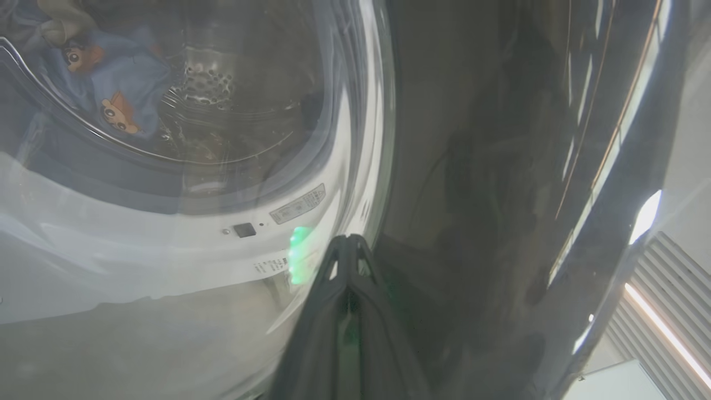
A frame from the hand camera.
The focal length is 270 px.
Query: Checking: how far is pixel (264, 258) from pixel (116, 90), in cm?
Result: ~24.8 cm.
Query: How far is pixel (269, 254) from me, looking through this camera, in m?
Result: ~0.322 m.
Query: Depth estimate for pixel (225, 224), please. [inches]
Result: ~11.9 in.
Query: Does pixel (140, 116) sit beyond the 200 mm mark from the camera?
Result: Yes.
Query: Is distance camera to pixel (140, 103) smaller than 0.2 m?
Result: No.
